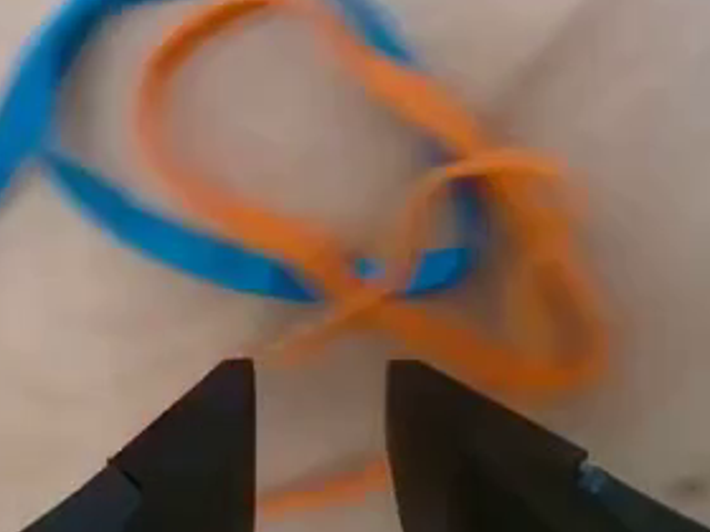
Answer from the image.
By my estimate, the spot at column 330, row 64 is 0.113 m from the camera.
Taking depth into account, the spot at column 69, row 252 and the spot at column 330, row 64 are 0.048 m apart.
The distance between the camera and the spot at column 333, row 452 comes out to 0.122 m.
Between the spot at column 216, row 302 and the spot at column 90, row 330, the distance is 0.021 m.
